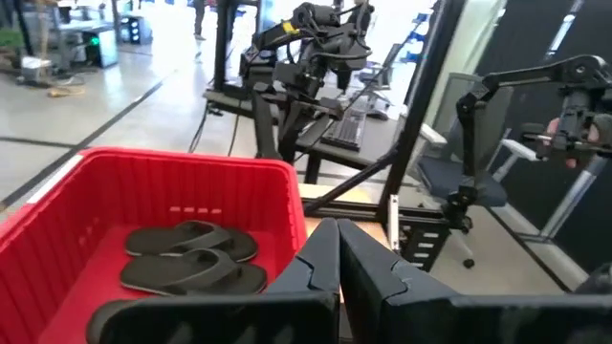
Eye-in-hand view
Estimate depth: the chair at x=449, y=182. Answer in feet. 6.5 ft
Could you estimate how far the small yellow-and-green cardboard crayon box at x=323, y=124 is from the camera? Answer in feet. not in view
